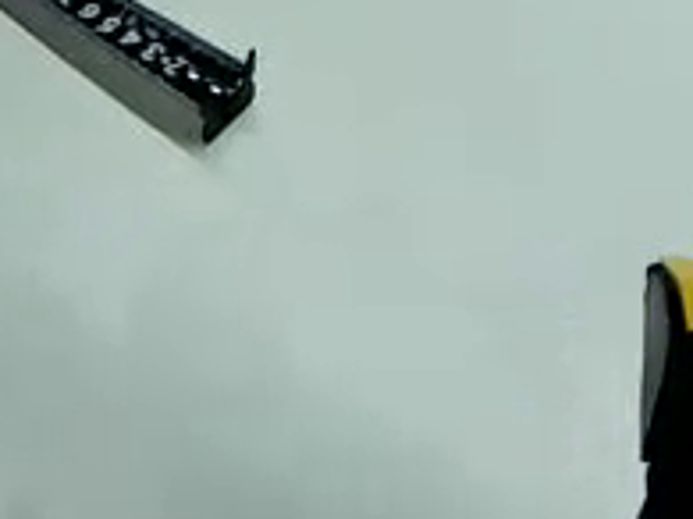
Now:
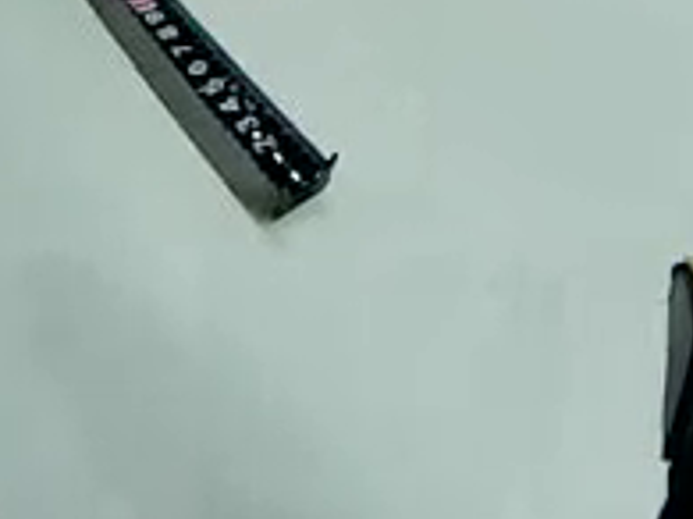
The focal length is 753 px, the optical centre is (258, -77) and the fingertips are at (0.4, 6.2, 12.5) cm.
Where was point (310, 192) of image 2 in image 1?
[237, 104]
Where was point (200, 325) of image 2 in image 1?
[147, 279]
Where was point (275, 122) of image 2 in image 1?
[182, 42]
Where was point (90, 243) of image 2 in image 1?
[18, 223]
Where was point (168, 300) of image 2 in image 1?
[108, 254]
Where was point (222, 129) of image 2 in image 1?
[129, 64]
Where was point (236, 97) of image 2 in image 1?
[136, 29]
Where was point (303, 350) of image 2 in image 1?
[268, 275]
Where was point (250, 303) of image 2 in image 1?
[195, 244]
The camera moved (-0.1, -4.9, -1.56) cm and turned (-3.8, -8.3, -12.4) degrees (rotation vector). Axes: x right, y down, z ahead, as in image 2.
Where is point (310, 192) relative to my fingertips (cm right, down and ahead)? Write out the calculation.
In image 1: (237, 104)
Lens distortion: small
Without the rotation = (237, 104) rotated by (3.8, 8.3, 12.4) degrees = (312, 56)
Parallax in y = 56 - 192 = -136 px
Pixels from centre = 56 - (-77) = 133 px
Depth = (focal length * move down - pixels from centre * move ahead) / parallax = (753 * (-4.9) - 133 * (-1.56)) / (-136) = (-3689.7 - (-207.48)) / (-136) = -3482.22 / (-136) = 25.6 cm
Right of the camera ≈ 1.9 cm
Down from the camera ≈ 9.6 cm
Offset = (right, down, depth) - fingertips = (1.9, 9.6, 25.6) - (0.4, 6.2, 12.5) = (1.5, 3.4, 13.1) cm
Between the fingers? no
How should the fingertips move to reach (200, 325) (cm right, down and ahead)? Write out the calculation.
In image 1: (147, 279)
Lens distortion: too large to triangulate
Estimated depth ≈ 21.6 cm
Right of the camera ≈ -1.8 cm
Down from the camera ≈ 12.9 cm
Offset = (right, down, depth) - fingertips = (-1.8, 12.9, 21.6) - (0.4, 6.2, 12.5) = (-2.2, 6.7, 9.1) cm
Between the fingers? no
